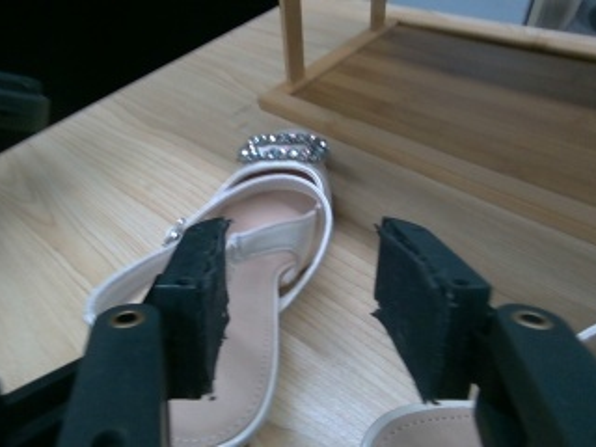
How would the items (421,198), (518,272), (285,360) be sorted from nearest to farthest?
(285,360) → (518,272) → (421,198)

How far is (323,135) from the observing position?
338mm

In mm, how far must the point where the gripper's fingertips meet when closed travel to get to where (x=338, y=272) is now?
134

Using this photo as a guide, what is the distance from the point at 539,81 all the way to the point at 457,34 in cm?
11.2

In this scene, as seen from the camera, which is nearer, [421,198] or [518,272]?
[518,272]

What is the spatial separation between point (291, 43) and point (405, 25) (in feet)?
0.559

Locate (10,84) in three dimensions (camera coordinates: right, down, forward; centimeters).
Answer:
(-20.6, -9.9, 27.3)

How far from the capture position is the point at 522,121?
320 millimetres

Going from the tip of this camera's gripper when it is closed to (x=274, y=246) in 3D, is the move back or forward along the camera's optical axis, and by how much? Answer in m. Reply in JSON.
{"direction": "forward", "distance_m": 0.094}

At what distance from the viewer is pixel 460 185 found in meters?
0.280

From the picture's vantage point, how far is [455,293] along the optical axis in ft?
0.237

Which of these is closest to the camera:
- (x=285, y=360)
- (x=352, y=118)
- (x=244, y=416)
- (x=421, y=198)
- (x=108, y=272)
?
(x=244, y=416)

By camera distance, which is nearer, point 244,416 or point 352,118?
point 244,416

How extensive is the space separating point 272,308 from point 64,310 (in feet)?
0.435

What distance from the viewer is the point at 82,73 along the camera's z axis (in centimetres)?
65.6

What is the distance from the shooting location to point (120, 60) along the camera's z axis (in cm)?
71.1

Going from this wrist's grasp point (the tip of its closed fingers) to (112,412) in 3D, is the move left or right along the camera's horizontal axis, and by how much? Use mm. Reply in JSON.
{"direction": "left", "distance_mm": 23}

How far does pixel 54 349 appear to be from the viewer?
8.66 inches

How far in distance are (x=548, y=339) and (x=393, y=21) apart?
467 mm

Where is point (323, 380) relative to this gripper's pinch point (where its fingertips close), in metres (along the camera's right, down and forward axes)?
(0.012, 0.071, 0.087)

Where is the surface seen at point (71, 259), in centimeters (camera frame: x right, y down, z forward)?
(-15.5, 2.5, 26.5)

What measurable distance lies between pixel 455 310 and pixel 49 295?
0.839 ft

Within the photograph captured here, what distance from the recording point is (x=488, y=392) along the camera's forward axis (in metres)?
0.071

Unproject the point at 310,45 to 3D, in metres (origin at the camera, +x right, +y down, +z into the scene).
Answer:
(0.013, -0.199, 0.454)

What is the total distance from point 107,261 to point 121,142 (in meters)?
0.142

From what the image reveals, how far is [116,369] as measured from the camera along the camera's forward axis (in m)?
0.055
